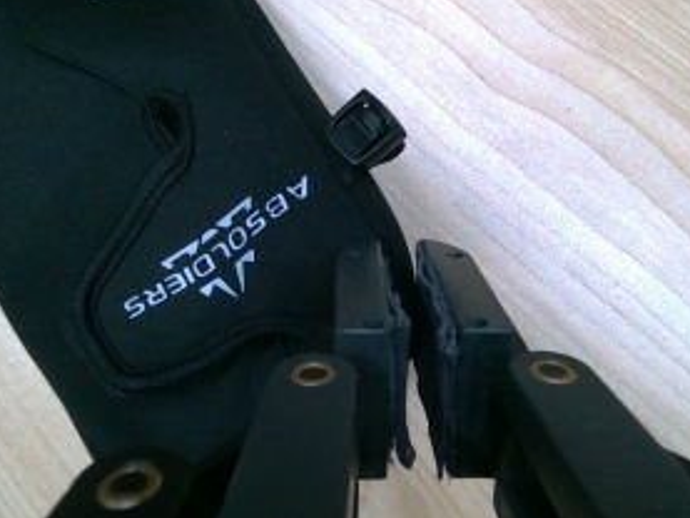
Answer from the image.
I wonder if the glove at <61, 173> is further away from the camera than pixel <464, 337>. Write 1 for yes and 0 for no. 1
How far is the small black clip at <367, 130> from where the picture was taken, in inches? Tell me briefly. Along the camera's viewing axis, the small black clip at <367, 130> is 4.3 in out.
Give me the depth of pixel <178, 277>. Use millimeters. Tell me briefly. The depth of pixel <178, 277> is 106 mm.
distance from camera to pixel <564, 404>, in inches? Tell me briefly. In camera coordinates, pixel <564, 404> has a depth of 2.5 in.
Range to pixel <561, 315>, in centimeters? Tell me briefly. Pixel <561, 315> appears at a camera distance of 15.1 cm.
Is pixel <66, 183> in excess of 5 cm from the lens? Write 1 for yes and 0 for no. 1
